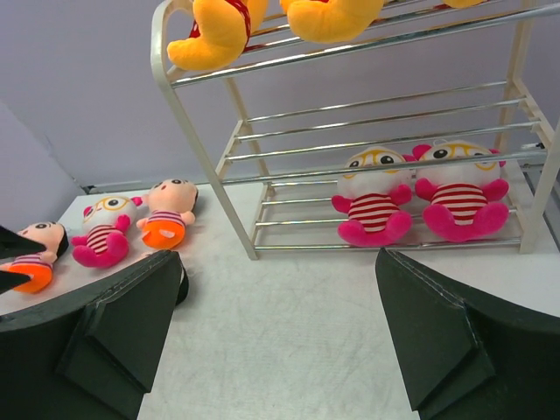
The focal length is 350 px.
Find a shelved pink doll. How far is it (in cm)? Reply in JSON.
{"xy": [372, 196], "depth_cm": 55.3}
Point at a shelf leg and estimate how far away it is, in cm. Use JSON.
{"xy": [523, 28], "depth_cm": 45.0}
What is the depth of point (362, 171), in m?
0.460
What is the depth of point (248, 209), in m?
0.750
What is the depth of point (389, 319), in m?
0.131
